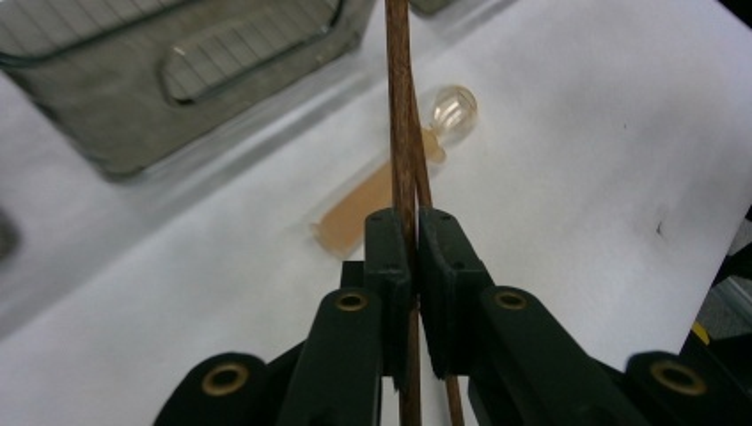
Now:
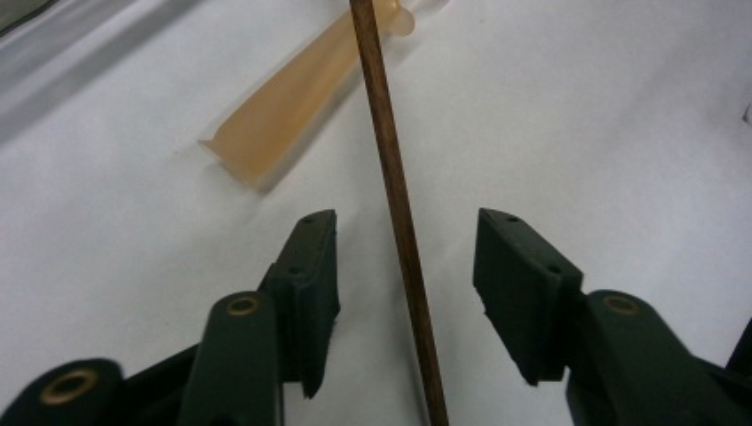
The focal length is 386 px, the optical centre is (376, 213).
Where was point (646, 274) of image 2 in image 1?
[597, 336]
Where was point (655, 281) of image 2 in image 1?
[603, 341]
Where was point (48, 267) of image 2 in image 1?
[199, 300]
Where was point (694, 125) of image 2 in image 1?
[625, 233]
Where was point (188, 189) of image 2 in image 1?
[294, 253]
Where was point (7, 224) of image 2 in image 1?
[176, 269]
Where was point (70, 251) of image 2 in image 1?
[214, 290]
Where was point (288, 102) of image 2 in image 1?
[366, 201]
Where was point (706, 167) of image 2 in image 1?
[634, 263]
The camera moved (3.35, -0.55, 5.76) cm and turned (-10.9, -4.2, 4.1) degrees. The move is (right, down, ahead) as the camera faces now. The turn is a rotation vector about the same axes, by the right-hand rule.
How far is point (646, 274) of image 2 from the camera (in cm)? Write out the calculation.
Match in image 1: (597, 336)
Lens distortion: small
With the camera's turn undone = (597, 336) rotated by (10.9, 4.2, -4.1) degrees = (633, 246)
Disparity in y = 246 − 274 = -28 px
Pixels from centre = 246 − 213 = 33 px
Depth = (focal length × move down − pixels from centre × move ahead) ÷ disparity = (386 × (-0.55) − 33 × 5.76) ÷ (-28) = (-212.3 − 190.08) ÷ (-28) = -402.38 ÷ (-28) = 14.4 cm
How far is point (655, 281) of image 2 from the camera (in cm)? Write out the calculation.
Match in image 1: (603, 341)
Lens distortion: small
With the camera's turn undone = (603, 341) rotated by (10.9, 4.2, -4.1) degrees = (639, 250)
Disparity in y = 250 − 281 = -31 px
Pixels from centre = 250 − 213 = 37 px
Depth = (focal length × move down − pixels from centre × move ahead) ÷ disparity = (386 × (-0.55) − 37 × 5.76) ÷ (-31) = (-212.3 − 213.12) ÷ (-31) = -425.42 ÷ (-31) = 13.7 cm
